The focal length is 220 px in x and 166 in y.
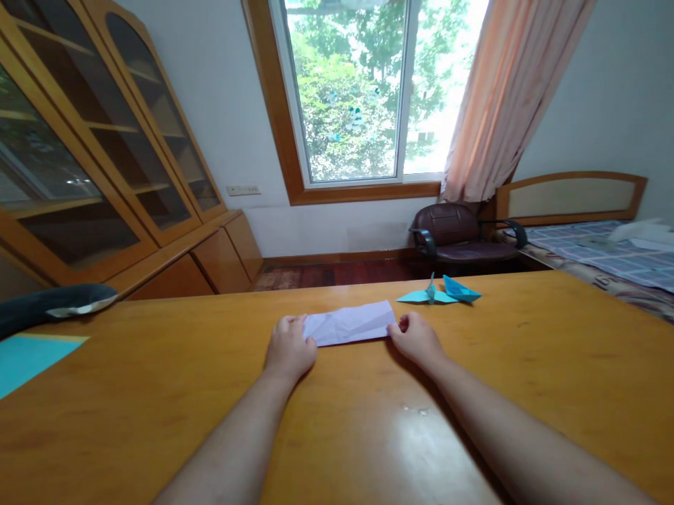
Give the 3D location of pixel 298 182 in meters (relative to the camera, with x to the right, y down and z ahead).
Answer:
(-0.280, -0.678, 1.603)

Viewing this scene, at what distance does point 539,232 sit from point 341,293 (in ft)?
5.852

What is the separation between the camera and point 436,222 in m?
1.650

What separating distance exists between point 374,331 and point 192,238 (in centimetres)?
112.3

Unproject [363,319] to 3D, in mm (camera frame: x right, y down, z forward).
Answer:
(56, 191, 468)

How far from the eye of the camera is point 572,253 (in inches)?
49.19

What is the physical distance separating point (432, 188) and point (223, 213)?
1582 mm

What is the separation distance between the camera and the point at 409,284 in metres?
0.621

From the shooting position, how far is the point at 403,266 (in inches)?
77.29

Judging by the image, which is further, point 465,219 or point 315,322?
point 465,219

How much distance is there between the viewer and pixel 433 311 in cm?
51.5

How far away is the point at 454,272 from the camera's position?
157.1 centimetres

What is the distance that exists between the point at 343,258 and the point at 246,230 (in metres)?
0.863

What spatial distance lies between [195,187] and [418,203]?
1626mm

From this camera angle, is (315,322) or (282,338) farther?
(315,322)

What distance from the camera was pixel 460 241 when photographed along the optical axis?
5.971 ft

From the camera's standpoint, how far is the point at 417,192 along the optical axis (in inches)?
66.25

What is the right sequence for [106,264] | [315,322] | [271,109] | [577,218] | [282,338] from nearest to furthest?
[282,338]
[315,322]
[106,264]
[271,109]
[577,218]

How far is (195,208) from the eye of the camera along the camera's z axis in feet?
4.428

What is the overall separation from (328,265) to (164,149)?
1454mm

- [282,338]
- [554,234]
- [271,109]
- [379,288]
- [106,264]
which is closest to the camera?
[282,338]

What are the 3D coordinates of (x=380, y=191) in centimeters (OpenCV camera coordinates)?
(33.2, -61.9, 168.3)

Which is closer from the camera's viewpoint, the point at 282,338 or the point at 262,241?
the point at 282,338
